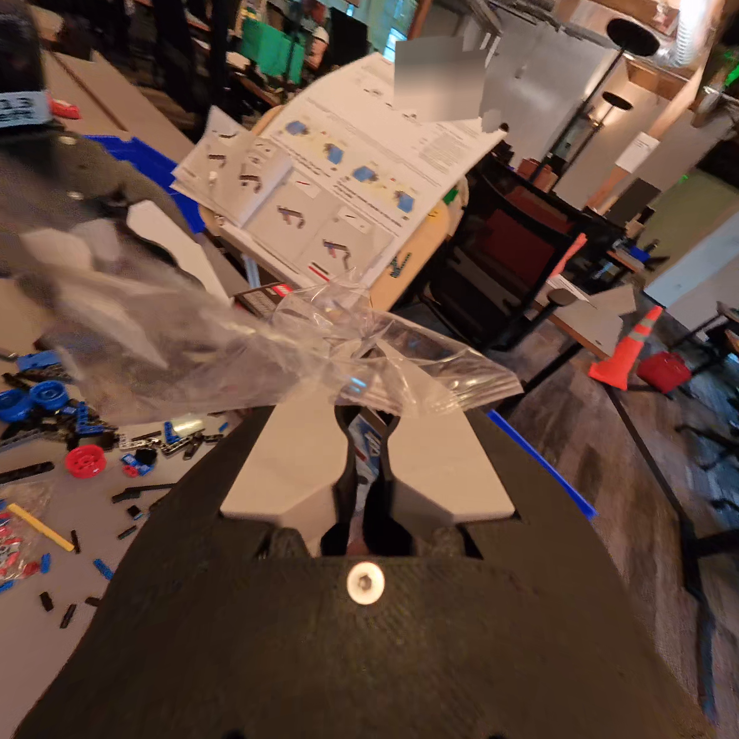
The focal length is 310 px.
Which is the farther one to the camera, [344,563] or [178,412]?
[178,412]

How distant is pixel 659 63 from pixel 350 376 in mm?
7091

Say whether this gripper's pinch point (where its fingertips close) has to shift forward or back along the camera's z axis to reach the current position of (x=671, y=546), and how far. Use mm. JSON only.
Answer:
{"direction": "forward", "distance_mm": 1562}

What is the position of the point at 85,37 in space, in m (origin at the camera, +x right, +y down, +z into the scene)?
(-0.972, -1.137, 1.062)

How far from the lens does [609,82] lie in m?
4.760

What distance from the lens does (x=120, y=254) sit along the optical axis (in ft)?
0.677

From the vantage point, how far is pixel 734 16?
3137mm

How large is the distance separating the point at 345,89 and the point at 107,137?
50.1 centimetres

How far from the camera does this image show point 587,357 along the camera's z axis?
10.056 feet

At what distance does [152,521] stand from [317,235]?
446 millimetres

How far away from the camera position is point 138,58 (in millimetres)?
3453

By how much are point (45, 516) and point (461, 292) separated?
1.448 metres

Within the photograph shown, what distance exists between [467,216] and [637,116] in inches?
231.42

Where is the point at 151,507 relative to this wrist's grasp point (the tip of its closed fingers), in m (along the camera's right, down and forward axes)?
(-0.241, 0.167, 0.189)

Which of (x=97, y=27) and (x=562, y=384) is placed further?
(x=97, y=27)

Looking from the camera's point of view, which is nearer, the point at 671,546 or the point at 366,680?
the point at 366,680

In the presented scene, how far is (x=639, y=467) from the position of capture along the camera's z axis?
2133 mm

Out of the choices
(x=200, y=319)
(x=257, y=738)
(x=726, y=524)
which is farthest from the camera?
(x=726, y=524)

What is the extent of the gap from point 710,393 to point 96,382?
5.814 m

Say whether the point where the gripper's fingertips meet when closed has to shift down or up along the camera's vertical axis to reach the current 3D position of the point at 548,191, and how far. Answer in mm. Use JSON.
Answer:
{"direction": "up", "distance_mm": 2179}

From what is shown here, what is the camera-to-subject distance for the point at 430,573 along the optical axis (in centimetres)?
5.1

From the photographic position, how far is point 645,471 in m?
2.132

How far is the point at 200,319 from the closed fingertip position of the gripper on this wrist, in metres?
0.075

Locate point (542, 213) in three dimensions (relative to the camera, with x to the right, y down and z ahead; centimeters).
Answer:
(58.4, -52.7, 104.9)

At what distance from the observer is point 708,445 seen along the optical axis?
2832 mm

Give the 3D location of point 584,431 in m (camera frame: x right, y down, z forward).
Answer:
(1.505, 0.432, 2.170)

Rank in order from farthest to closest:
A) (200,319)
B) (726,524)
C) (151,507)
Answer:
1. (726,524)
2. (151,507)
3. (200,319)
